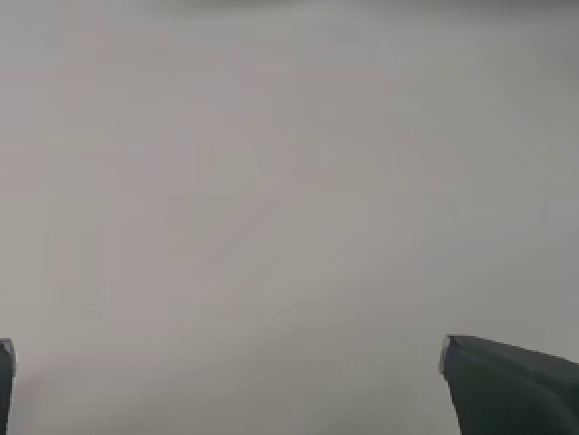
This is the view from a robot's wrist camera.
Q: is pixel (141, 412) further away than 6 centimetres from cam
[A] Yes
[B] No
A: [A] Yes
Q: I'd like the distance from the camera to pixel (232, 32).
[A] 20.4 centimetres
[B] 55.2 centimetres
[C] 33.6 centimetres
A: [A] 20.4 centimetres
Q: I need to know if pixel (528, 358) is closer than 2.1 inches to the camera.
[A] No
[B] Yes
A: [A] No
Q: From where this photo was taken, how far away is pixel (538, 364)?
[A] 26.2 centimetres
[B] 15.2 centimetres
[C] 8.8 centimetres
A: [C] 8.8 centimetres
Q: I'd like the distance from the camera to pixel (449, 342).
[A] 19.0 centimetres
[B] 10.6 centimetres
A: [B] 10.6 centimetres
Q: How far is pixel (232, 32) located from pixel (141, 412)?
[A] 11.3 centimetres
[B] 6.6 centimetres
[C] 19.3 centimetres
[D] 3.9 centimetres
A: [A] 11.3 centimetres
